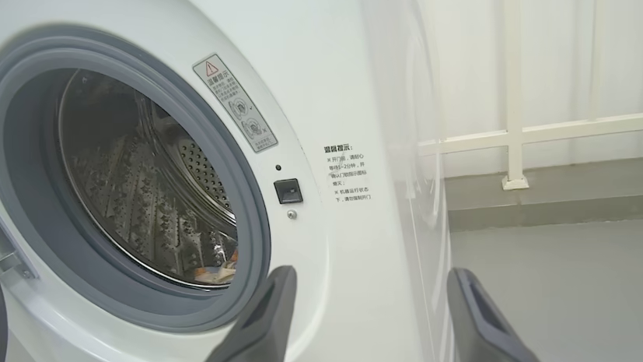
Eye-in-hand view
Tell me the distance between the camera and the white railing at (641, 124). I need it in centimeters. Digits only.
98.6
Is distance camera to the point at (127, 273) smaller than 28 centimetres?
no
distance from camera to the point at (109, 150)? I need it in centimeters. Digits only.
72.7
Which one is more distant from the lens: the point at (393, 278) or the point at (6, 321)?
point at (6, 321)
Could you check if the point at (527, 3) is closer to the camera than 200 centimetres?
yes
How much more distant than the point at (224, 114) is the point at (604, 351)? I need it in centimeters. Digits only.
24.5
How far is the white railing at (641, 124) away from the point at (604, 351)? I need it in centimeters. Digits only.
71.4
